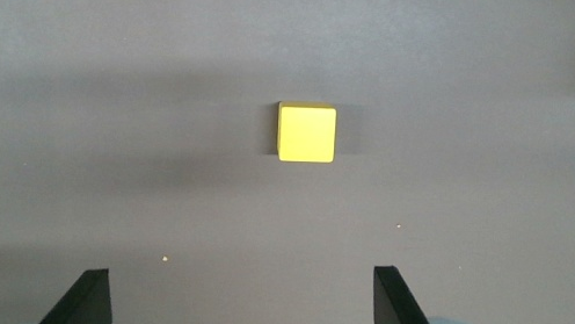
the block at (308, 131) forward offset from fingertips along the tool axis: 24 cm
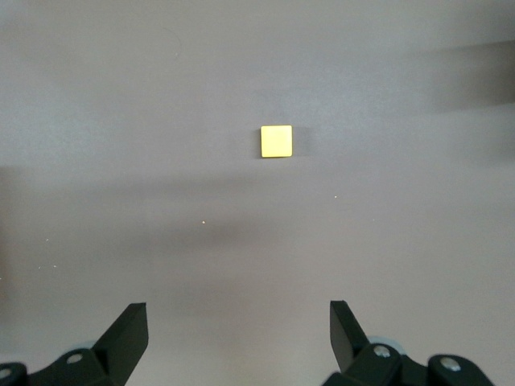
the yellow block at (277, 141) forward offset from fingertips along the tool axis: 35 cm
